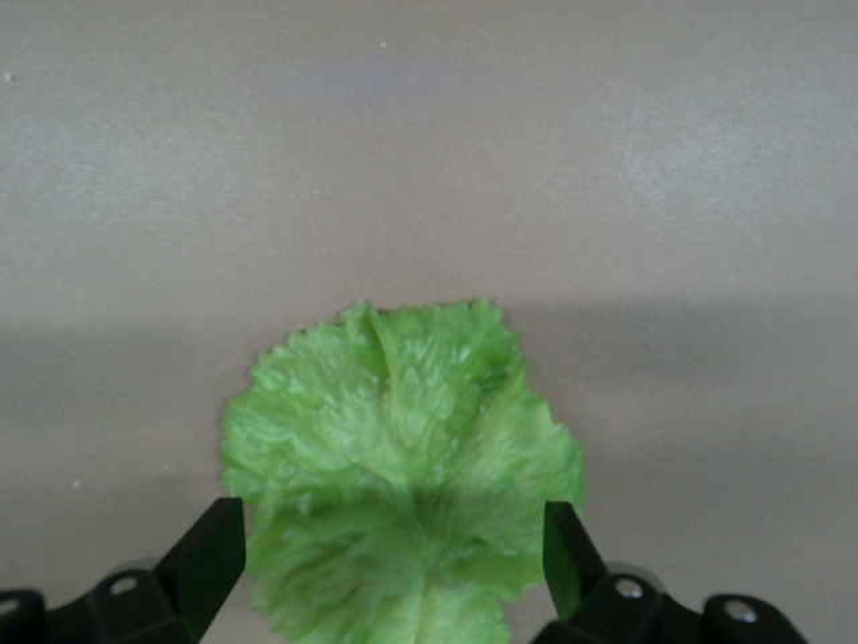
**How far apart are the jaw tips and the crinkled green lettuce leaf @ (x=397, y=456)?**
0.7 inches

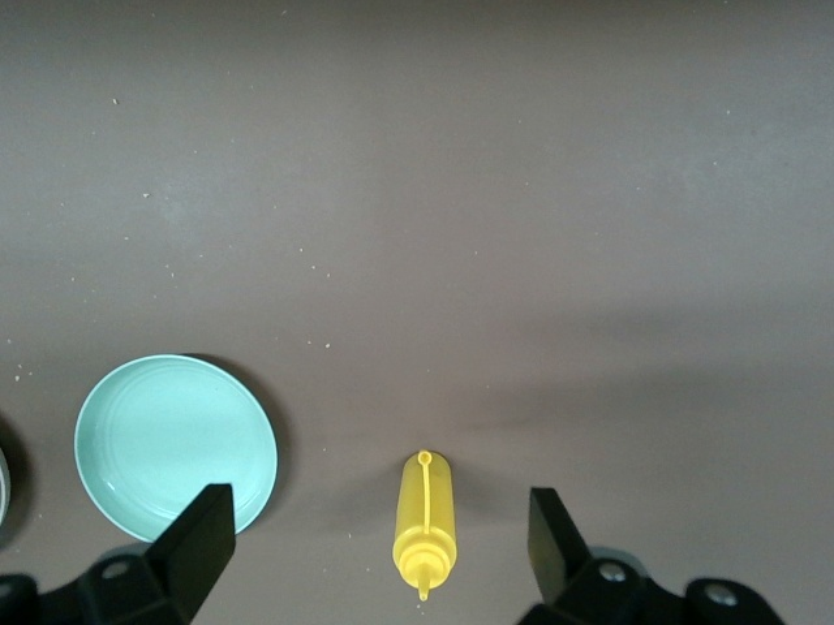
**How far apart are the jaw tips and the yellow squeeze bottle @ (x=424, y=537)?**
9.5 inches

